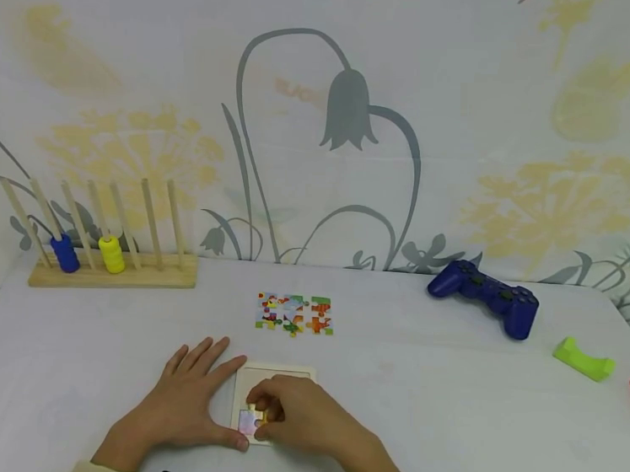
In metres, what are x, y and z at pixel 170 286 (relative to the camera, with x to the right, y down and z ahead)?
(-0.236, 0.092, 0.644)

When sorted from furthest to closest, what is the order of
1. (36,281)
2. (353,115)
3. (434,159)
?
(36,281), (434,159), (353,115)

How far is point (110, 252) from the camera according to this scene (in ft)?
1.92

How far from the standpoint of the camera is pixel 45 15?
0.34 m

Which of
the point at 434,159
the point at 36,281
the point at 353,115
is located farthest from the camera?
the point at 36,281

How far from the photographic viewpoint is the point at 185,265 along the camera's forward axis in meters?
0.65

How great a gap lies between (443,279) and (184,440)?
46.3 centimetres

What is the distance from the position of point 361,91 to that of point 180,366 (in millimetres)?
439

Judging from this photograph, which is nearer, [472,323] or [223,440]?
[223,440]

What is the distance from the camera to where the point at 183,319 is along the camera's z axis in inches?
23.80

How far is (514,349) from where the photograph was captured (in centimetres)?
65.2

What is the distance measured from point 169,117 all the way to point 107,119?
0.236 ft

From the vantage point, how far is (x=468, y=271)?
2.296ft

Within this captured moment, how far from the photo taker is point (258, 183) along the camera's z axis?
0.56 m

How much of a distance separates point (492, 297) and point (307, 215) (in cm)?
31.7

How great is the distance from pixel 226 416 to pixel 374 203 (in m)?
0.37

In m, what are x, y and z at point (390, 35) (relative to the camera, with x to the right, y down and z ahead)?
(0.071, -0.213, 0.396)

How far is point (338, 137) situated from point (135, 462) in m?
0.45

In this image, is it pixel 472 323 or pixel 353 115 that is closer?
pixel 353 115

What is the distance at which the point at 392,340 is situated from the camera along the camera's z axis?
634 mm

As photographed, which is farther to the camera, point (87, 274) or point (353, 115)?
point (87, 274)

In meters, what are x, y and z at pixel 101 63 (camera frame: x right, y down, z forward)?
(-0.219, -0.197, 0.384)

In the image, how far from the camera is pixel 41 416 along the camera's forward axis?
47.4 centimetres
